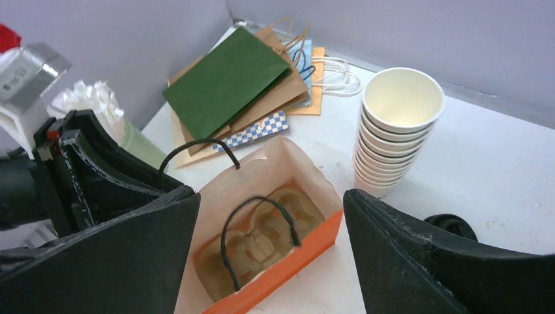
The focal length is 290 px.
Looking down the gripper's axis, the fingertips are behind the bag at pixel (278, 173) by 6.3 in.
